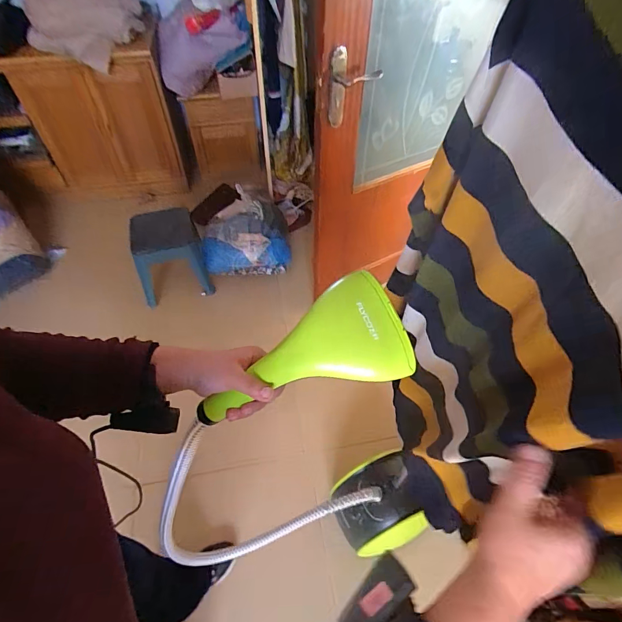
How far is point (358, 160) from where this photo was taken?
139.1cm

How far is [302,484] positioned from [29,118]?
6.930 ft

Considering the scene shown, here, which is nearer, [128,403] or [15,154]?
[128,403]

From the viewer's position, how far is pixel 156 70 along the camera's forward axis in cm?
184.7

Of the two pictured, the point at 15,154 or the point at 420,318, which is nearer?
the point at 420,318

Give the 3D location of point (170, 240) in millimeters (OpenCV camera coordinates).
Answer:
(-619, -310, 1668)

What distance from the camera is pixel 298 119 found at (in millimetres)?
2101

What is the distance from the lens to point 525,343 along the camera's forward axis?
327mm

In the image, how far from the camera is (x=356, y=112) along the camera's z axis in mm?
1105

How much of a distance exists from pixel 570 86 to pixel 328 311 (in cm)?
26.6

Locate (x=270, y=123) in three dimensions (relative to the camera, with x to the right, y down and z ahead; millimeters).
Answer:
(-235, -1099, 2245)

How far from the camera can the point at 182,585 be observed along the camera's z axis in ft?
3.484

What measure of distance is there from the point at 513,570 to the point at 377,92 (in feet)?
4.793

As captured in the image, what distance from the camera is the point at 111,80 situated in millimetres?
1750

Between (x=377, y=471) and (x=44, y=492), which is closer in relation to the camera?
(x=44, y=492)

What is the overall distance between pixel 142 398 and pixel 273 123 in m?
2.174

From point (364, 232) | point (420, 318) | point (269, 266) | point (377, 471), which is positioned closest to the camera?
point (420, 318)

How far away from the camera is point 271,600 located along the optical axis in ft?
3.392

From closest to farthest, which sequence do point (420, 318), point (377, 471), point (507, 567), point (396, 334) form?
point (507, 567), point (396, 334), point (420, 318), point (377, 471)

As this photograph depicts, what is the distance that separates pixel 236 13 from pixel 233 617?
2403 millimetres

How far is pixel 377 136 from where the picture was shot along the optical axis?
1225 mm

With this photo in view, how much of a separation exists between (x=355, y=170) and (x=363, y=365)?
1.175m

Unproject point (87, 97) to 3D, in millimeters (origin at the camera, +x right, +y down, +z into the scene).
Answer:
(-1069, -1017, 1831)
